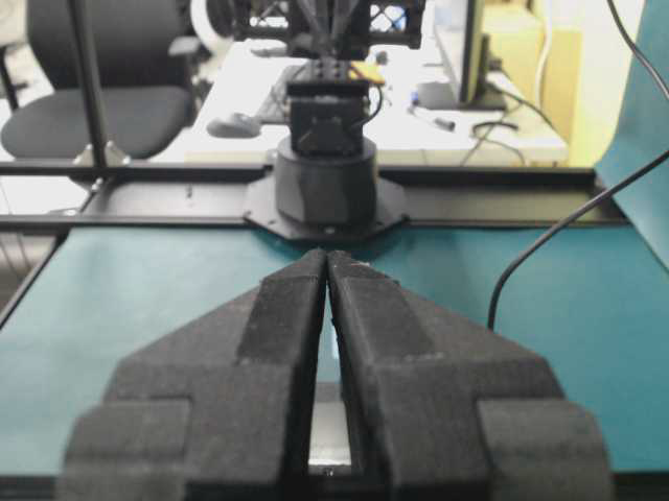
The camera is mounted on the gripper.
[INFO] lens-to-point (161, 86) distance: 2232 mm
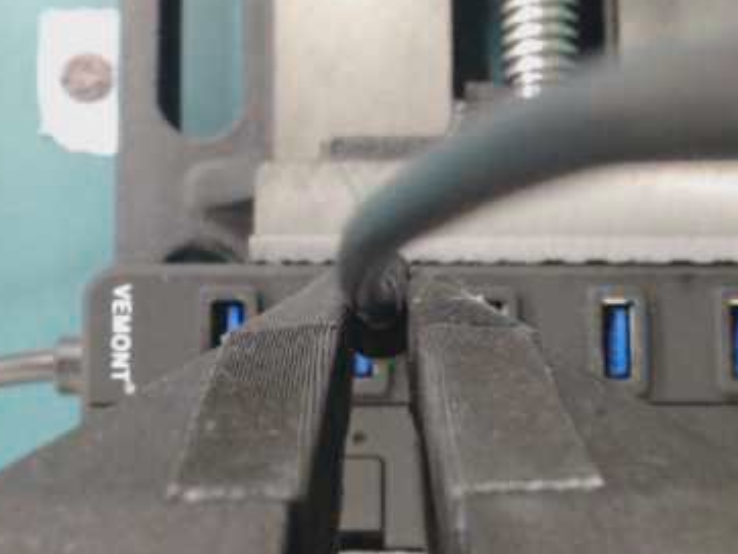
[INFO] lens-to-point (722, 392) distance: 210 mm
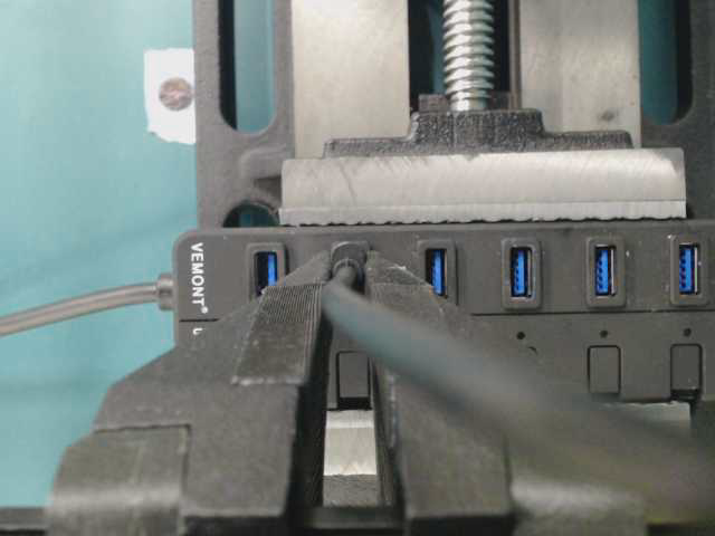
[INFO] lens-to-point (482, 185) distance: 180 mm
